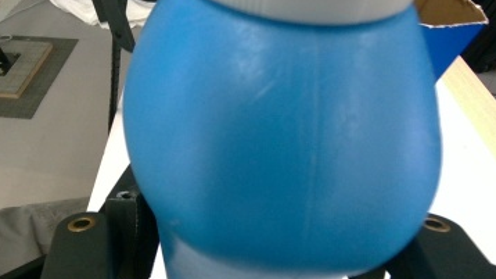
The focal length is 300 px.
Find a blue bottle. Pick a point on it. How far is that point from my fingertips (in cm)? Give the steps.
Where the fingertips would meet: pixel (233, 170), depth ≈ 11.2 cm
Blue bottle: pixel (283, 135), depth ≈ 4.6 cm
Ahead = object depth − fingertip depth = 4.6 − 11.2 = -6.6 cm
Right of the fingertips ≈ 0.2 cm
Down from the fingertips ≈ -0.9 cm
Total distance = √(ahead² + right² + down²) = √((-6.6)² + 0.2² + (-0.9)²) = 6.7 cm
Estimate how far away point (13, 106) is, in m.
1.31
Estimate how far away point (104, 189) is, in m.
0.35
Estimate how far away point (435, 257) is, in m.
0.06
